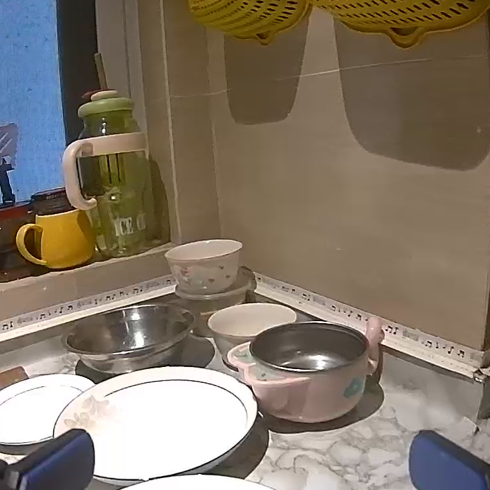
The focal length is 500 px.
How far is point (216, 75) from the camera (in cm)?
69.3
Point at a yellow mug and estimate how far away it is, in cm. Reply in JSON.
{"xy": [66, 235], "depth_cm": 66.1}
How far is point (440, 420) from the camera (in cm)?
47.6
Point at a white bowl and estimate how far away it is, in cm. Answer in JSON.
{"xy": [203, 265], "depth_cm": 66.1}
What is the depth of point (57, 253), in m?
0.664
